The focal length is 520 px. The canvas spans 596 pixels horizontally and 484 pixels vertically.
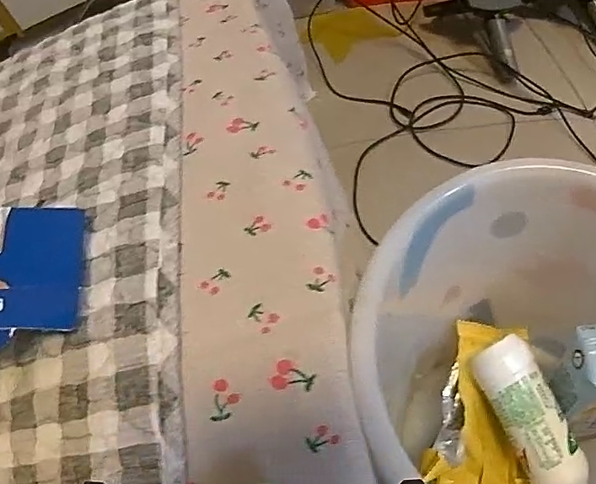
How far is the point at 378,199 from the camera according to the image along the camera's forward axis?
62.7 centimetres

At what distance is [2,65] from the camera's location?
41.1cm

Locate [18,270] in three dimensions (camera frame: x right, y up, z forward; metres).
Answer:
(-0.131, -0.008, 0.221)

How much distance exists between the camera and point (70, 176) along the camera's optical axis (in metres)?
0.286

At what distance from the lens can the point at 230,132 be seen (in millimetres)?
283

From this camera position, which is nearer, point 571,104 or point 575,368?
point 575,368

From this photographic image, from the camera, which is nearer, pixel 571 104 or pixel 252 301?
pixel 252 301

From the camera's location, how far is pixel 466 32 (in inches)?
30.99

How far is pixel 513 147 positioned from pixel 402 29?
1.000 ft

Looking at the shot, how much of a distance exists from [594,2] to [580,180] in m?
0.688

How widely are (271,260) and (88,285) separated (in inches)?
3.54

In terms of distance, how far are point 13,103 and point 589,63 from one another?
0.790 meters

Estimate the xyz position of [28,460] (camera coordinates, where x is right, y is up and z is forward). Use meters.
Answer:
(-0.118, -0.091, 0.190)

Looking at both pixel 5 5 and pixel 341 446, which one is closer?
pixel 341 446

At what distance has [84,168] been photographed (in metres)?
0.286

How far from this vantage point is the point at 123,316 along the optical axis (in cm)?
22.0

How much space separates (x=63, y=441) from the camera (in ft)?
0.631

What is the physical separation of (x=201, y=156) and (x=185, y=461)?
0.161 meters

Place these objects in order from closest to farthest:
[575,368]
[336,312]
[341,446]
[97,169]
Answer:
[341,446]
[336,312]
[575,368]
[97,169]

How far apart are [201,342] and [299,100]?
0.533ft

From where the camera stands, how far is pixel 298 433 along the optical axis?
0.179 metres

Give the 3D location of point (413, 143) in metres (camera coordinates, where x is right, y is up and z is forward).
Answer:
(0.151, 0.133, 0.667)

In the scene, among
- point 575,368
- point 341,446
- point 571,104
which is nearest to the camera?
point 341,446
